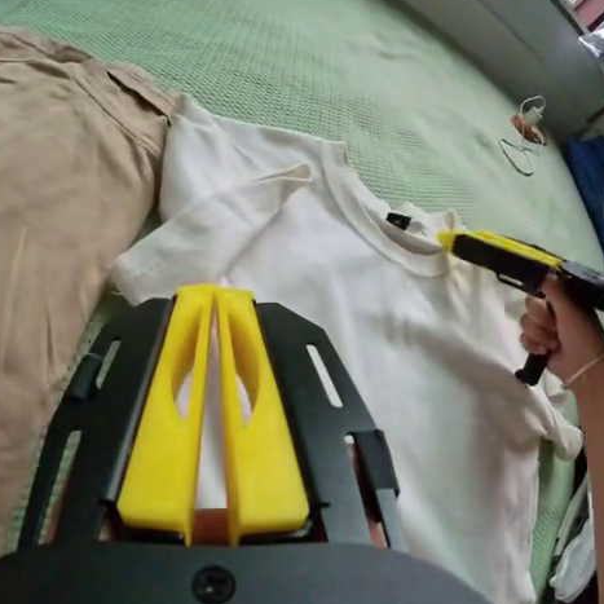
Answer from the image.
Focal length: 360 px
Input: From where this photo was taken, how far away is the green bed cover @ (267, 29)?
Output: 46.3 cm
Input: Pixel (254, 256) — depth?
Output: 28.0 cm
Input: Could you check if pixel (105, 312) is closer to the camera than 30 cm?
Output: yes
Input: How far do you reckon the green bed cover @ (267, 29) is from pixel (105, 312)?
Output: 49.9 cm
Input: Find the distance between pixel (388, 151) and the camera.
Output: 46.7 cm
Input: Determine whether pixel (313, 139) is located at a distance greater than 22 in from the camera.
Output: no
